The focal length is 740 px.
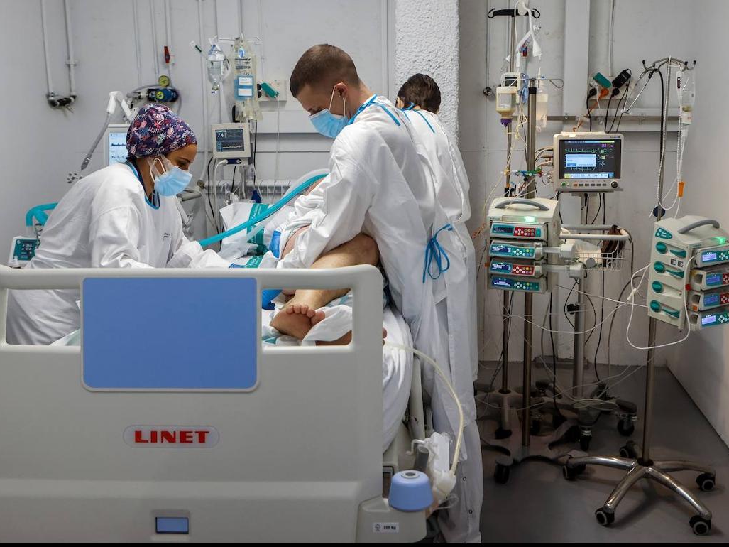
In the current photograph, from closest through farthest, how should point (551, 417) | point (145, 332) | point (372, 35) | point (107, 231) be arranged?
1. point (145, 332)
2. point (107, 231)
3. point (551, 417)
4. point (372, 35)

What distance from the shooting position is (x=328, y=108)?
8.12ft

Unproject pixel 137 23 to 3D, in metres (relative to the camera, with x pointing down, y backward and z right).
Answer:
(-1.38, -4.07, -1.25)

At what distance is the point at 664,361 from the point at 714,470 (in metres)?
1.56

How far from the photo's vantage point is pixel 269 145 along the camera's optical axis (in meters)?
4.11

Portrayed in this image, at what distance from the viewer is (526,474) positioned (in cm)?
287

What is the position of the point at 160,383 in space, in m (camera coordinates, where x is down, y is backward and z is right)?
(0.21, -1.43, -0.40)

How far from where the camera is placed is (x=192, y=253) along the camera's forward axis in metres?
2.78

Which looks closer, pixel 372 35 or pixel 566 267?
pixel 566 267

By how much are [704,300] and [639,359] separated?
2.03 m

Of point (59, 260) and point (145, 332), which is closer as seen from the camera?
point (145, 332)

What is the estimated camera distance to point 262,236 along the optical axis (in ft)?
11.6

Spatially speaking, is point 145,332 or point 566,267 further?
point 566,267

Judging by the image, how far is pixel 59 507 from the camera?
4.74 ft

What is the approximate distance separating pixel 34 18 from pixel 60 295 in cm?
210

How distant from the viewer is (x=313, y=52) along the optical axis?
241cm

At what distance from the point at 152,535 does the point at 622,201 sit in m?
3.29

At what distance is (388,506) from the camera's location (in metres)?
1.43

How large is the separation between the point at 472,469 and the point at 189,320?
119 centimetres

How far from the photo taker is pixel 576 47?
3.85m

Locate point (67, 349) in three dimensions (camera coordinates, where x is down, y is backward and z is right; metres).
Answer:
(0.15, -1.45, -0.58)

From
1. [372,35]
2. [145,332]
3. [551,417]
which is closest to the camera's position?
[145,332]

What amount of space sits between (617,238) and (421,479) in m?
1.53
